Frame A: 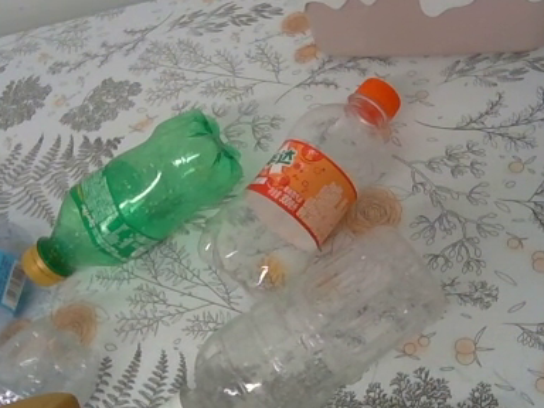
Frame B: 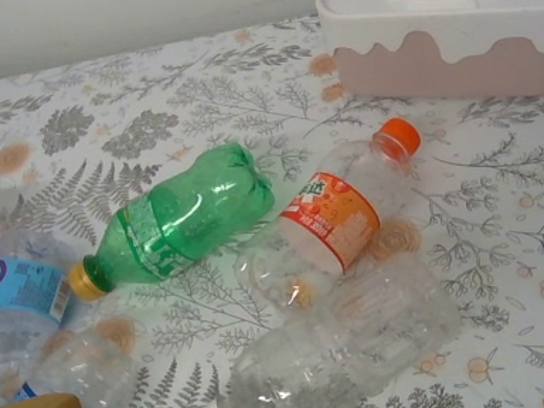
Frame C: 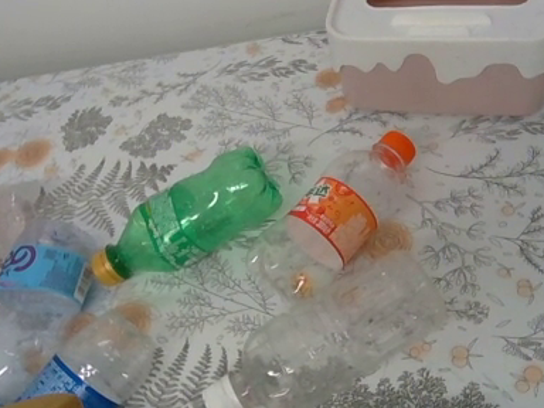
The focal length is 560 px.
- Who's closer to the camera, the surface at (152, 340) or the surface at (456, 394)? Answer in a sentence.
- That would be the surface at (456, 394).
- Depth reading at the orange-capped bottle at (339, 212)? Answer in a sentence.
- I'd estimate 39.1 cm.
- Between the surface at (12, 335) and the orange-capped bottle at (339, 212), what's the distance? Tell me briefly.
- Around 27.5 cm.
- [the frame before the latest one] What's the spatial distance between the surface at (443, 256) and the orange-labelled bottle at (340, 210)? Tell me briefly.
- Approximately 8.3 cm.
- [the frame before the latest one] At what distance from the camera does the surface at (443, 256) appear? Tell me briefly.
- Around 37.1 cm.
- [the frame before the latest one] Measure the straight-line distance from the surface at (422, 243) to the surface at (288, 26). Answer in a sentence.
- That's roughly 28.5 cm.
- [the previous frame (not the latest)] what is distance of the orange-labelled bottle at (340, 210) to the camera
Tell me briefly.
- About 34.8 cm from the camera.
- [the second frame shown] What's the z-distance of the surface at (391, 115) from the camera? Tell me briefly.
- 45.6 cm, roughly.
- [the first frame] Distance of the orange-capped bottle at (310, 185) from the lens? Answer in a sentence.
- That's 31.5 cm.
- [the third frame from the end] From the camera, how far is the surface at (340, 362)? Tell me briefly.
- Somewhere near 27.5 cm.
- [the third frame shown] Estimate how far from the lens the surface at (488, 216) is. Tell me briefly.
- Looks like 42.3 cm.
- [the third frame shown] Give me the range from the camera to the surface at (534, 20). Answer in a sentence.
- Its depth is about 41.3 cm.
